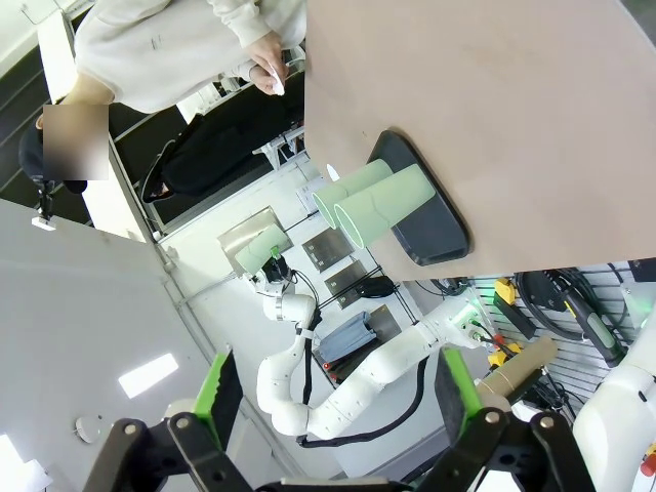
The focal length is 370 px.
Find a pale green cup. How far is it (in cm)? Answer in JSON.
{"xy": [372, 210], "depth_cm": 56.8}
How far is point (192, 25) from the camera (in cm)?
67.9
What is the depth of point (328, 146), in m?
1.040
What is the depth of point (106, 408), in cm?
182.9
